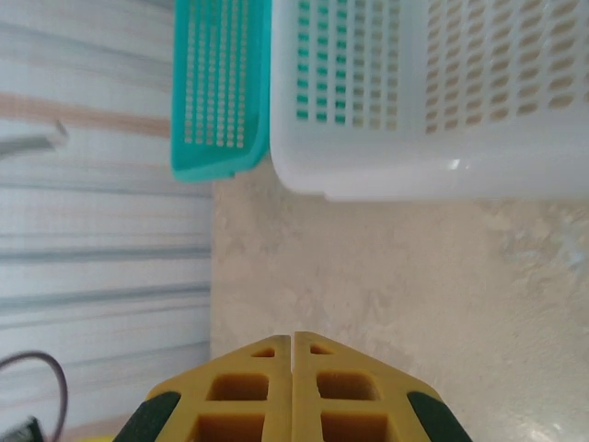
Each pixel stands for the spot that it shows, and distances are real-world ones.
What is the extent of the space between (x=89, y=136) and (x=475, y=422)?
2.101ft

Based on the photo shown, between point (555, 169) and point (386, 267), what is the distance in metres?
0.201

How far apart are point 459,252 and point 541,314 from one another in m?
0.058

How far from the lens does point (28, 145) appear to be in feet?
1.813

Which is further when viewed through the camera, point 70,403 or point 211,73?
point 70,403

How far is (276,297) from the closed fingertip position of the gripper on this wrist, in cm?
35.9

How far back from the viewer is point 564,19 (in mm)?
187

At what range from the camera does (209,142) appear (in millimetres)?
477

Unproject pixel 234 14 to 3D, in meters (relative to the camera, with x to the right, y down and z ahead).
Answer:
(-0.078, -0.275, 0.485)

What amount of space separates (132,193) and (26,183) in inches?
6.04

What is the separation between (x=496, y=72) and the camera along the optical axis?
21.6 centimetres

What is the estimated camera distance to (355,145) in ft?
0.825

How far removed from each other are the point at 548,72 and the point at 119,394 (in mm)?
728

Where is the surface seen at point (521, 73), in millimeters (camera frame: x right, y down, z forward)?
(130, -83, 204)

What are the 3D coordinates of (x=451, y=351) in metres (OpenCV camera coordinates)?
(0.109, 0.091, 0.247)

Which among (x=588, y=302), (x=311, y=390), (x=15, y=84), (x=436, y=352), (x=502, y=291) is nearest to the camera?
(x=311, y=390)

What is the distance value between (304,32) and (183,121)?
267 mm

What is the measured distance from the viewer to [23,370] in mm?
555

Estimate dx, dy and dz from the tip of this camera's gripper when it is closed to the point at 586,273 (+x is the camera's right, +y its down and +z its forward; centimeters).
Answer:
(14.9, -0.6, 8.9)

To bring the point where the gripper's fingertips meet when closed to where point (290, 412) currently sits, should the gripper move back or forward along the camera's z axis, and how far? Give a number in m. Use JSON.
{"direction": "back", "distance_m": 0.035}

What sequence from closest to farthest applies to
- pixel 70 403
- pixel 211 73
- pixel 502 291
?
pixel 502 291
pixel 211 73
pixel 70 403

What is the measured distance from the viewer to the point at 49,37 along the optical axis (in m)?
0.562

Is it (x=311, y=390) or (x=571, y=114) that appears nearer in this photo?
(x=311, y=390)

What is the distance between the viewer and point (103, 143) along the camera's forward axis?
0.608 metres

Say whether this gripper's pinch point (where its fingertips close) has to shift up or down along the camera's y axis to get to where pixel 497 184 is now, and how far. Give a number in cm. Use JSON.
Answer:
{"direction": "up", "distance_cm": 4.5}

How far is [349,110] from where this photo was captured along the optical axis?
0.829 feet

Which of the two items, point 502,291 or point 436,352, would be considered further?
point 436,352
